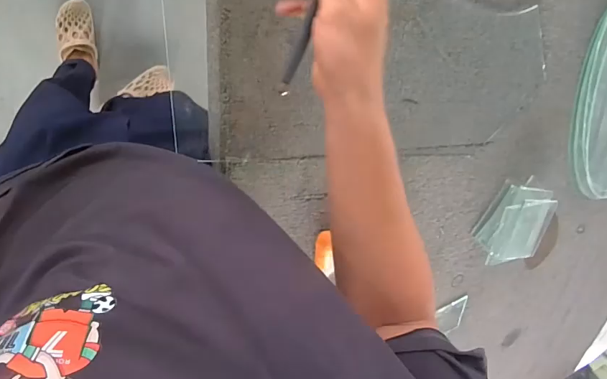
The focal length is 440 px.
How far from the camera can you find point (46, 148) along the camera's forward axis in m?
0.42

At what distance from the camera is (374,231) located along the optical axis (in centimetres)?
36.5

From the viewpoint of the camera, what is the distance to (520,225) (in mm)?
673

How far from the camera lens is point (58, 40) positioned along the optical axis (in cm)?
99.3

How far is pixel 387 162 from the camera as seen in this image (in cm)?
36.0

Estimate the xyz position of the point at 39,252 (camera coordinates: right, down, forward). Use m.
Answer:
(-0.185, 0.048, 0.273)

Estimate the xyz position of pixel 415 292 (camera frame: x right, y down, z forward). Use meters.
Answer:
(0.105, 0.092, 0.387)

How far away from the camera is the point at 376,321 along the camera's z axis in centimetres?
38.9

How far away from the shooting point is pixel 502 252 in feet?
2.28

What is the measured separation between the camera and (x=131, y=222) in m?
0.30

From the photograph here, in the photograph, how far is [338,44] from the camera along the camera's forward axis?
12.66 inches

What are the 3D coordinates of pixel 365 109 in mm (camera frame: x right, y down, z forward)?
(49, -61, 339)
